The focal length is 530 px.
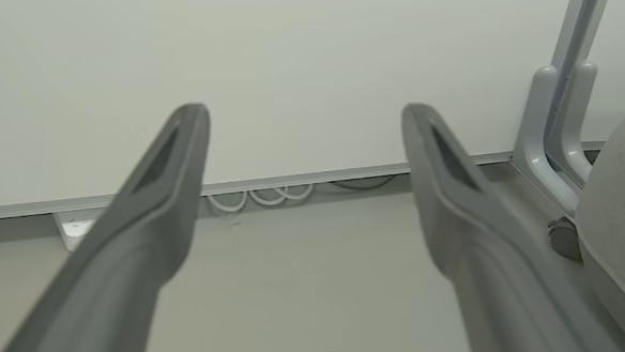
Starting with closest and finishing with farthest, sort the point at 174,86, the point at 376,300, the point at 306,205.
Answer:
the point at 174,86
the point at 376,300
the point at 306,205

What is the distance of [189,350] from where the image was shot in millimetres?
663

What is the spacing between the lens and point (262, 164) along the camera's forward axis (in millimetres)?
784

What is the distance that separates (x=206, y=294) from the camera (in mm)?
730

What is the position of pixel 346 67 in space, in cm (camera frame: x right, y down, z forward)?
(4.7, -15.1, 71.7)

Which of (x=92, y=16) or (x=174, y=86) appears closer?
(x=92, y=16)

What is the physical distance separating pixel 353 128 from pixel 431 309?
10.64 inches

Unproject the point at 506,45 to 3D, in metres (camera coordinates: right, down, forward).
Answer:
(0.293, -0.195, 0.759)

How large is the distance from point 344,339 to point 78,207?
404 mm

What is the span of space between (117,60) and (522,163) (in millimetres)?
664

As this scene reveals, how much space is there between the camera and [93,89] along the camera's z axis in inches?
25.52

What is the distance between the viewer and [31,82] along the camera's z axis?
62.5 centimetres

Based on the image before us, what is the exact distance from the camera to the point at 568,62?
2.696 ft

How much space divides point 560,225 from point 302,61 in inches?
18.41

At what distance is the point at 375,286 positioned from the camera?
0.757m

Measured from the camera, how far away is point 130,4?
594 mm

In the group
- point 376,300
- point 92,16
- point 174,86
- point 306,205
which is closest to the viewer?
point 92,16

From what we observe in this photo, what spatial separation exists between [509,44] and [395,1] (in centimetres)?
21.0

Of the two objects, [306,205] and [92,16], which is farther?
[306,205]

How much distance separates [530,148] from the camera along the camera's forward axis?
886 mm

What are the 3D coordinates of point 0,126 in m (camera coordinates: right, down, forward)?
(-0.389, -0.061, 0.650)

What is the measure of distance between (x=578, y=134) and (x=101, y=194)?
78.0 centimetres
